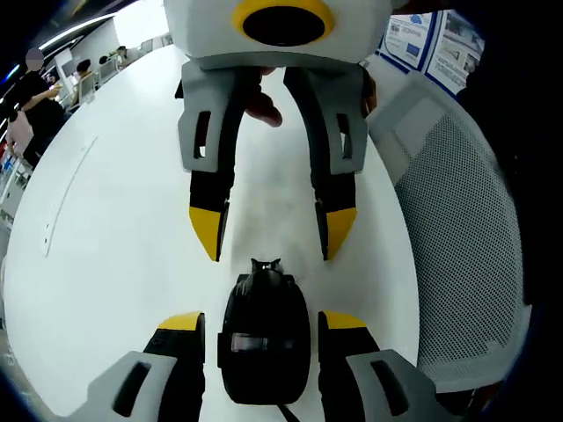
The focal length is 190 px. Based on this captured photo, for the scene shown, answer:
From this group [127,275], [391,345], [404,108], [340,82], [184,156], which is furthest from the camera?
[404,108]

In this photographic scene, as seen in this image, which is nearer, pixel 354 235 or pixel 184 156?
pixel 184 156

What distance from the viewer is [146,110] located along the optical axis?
0.286 meters

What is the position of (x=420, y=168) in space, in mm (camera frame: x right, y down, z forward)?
(215, -79, 197)

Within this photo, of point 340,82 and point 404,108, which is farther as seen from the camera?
point 404,108

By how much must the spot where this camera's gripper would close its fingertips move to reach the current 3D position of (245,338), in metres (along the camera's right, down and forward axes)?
(-0.014, -0.009, -0.047)

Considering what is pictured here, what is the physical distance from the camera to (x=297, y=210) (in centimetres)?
19.0

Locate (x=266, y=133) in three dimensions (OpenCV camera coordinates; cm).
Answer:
(-0.6, -12.5, 24.0)

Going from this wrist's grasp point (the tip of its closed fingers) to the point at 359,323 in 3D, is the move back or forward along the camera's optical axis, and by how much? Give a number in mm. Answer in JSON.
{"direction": "back", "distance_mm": 36}

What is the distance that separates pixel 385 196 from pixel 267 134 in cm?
17.8

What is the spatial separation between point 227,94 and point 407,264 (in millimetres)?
230

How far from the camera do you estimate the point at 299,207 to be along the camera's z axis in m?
0.192

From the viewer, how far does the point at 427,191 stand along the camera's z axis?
18.3 centimetres

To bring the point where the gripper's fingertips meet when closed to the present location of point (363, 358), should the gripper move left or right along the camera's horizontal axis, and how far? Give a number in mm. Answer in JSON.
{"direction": "right", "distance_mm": 31}

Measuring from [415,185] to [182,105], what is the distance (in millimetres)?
426

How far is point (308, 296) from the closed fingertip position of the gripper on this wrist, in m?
0.050

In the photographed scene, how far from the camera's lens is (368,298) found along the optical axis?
154 millimetres

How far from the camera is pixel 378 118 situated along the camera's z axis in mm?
252

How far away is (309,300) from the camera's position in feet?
0.505

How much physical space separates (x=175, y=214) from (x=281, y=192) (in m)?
0.117

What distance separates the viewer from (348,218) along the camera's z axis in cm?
11.5

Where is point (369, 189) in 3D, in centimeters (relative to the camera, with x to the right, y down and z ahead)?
(12.2, -4.2, 20.8)

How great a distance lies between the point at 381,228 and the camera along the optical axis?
186 mm

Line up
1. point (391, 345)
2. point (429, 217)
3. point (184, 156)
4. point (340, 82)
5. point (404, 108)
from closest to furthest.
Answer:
point (340, 82), point (184, 156), point (391, 345), point (429, 217), point (404, 108)

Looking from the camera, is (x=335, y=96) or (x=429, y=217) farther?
(x=429, y=217)

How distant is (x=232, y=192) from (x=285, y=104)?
0.204m

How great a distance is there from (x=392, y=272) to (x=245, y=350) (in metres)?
0.173
